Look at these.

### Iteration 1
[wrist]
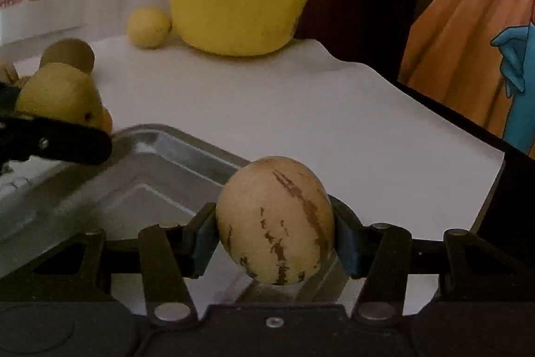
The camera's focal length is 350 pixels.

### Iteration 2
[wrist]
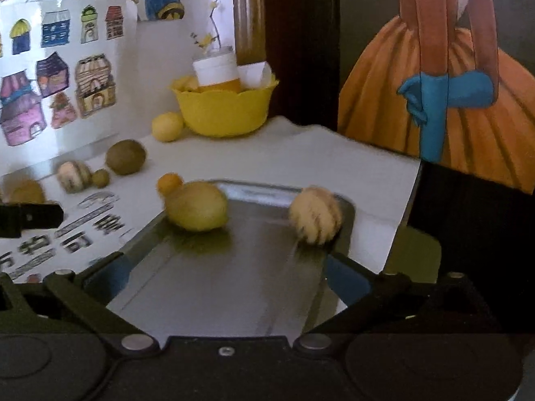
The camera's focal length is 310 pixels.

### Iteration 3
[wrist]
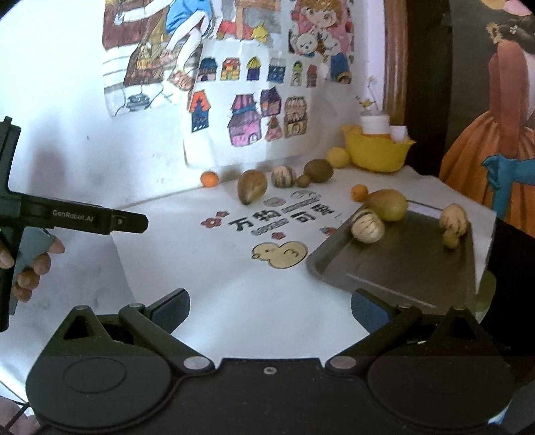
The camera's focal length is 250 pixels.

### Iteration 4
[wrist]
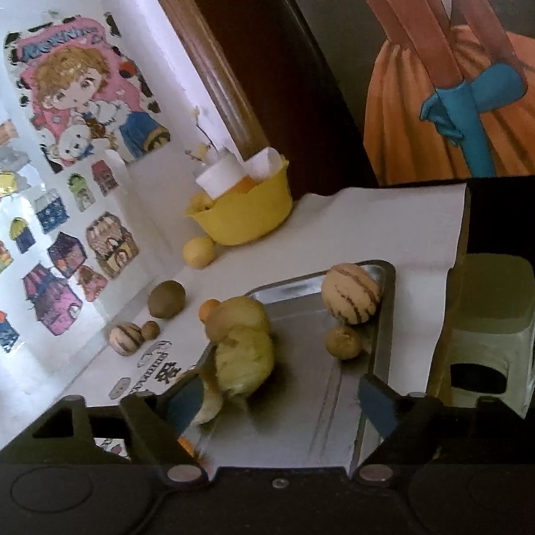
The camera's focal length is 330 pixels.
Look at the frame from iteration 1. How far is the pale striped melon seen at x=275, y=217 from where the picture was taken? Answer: 4.5 inches
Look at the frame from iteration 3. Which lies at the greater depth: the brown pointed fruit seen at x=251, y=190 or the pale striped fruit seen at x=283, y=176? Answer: The pale striped fruit
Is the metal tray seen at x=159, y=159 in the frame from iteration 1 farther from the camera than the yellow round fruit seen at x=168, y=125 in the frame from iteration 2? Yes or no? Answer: No
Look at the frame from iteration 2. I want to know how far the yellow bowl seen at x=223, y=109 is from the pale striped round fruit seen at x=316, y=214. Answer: 12.1 inches
